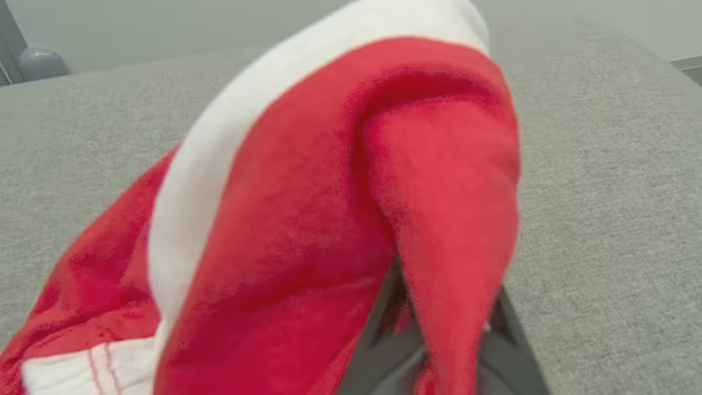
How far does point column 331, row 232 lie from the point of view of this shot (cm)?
10.0 centimeters
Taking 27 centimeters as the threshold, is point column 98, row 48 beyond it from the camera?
yes
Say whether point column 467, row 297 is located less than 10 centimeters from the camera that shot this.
yes
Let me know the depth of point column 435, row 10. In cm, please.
10.9 centimeters
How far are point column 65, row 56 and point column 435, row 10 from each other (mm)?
612 millimeters
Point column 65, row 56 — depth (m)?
0.631 meters
